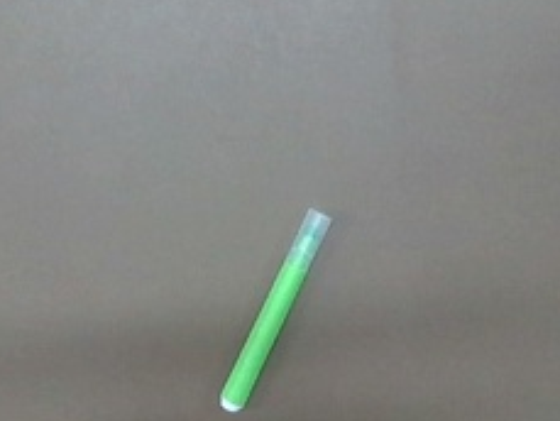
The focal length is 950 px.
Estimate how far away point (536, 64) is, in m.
0.56
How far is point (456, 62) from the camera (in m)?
0.56
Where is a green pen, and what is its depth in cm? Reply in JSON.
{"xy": [289, 280], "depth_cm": 57.0}
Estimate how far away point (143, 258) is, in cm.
57.4
